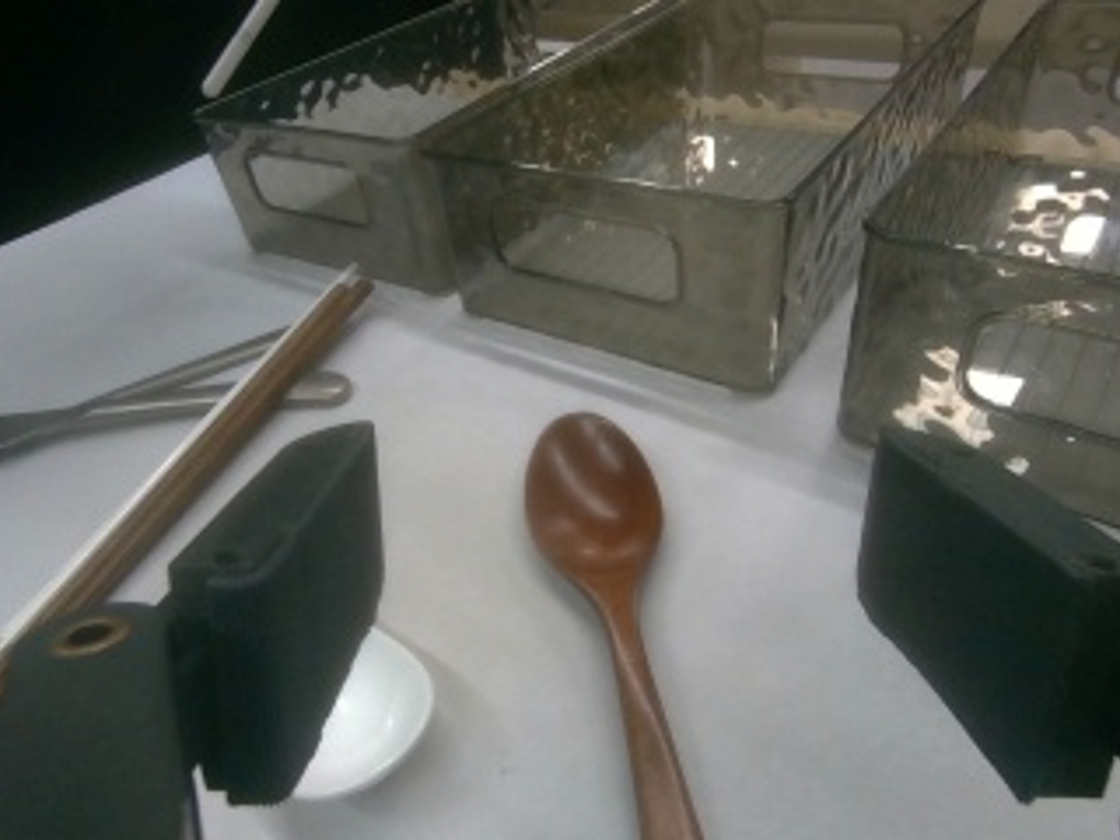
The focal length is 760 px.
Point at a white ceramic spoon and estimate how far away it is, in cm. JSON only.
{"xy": [358, 712], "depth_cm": 19.5}
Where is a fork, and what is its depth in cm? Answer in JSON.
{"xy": [1, 428], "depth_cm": 31.2}
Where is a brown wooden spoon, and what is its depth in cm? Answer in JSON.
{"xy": [607, 565], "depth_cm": 21.4}
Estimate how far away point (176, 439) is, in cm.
30.6
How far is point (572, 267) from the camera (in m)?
0.31
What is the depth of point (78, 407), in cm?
32.0
